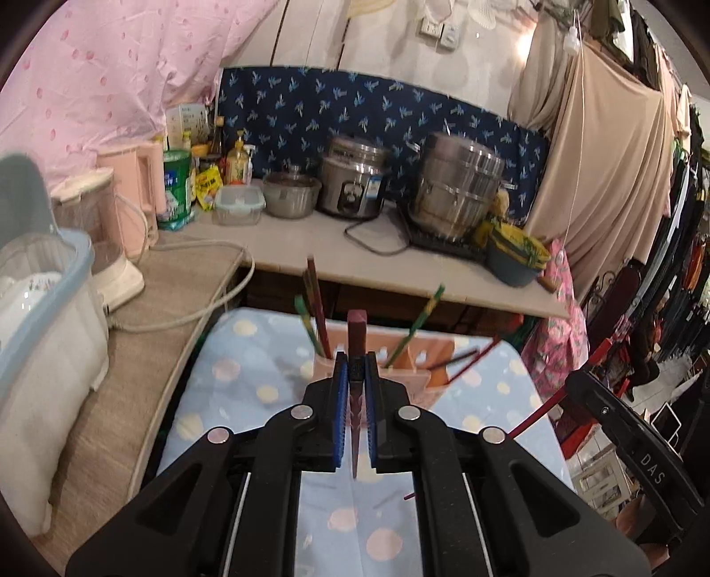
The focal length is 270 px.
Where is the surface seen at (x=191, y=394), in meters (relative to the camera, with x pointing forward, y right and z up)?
(0.340, -0.253, -0.164)

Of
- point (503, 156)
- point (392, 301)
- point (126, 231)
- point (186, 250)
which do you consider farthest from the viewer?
point (503, 156)

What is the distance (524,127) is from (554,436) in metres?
1.175

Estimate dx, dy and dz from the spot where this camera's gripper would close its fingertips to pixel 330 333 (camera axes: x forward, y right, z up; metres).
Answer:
(0.206, -0.032, -0.022)

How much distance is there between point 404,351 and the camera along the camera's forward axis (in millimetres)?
363

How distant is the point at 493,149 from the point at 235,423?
1.275 m

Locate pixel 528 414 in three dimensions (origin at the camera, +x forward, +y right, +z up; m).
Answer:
(0.425, 0.347, -0.255)

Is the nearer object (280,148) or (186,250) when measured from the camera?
(186,250)

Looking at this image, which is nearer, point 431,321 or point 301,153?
point 431,321

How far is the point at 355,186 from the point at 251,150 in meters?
0.546

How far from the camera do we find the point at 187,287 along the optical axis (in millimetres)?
433

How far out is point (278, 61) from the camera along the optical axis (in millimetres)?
816

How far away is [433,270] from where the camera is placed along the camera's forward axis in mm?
751

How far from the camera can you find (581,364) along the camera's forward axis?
84.0 cm

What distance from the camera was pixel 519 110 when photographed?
89.9cm

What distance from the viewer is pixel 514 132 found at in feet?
2.954

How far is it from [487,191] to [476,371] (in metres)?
0.542

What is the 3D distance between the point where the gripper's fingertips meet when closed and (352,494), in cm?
27.9

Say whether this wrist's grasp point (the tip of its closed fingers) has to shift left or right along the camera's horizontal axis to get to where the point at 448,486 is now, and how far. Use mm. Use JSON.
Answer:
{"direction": "right", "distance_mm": 20}

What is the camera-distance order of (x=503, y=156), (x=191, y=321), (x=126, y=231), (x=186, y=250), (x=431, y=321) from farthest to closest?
1. (x=503, y=156)
2. (x=431, y=321)
3. (x=186, y=250)
4. (x=126, y=231)
5. (x=191, y=321)

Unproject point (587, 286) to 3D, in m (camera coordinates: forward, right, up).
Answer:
(1.039, 1.198, 0.005)

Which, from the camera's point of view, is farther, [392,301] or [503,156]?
[503,156]

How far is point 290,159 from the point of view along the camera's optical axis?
1.033 m

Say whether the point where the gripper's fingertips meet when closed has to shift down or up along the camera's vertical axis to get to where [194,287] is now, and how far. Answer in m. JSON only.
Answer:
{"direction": "up", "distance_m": 0.035}

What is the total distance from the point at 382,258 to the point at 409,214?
0.255 meters

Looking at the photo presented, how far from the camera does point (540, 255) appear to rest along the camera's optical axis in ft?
2.394

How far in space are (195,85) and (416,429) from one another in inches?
44.19
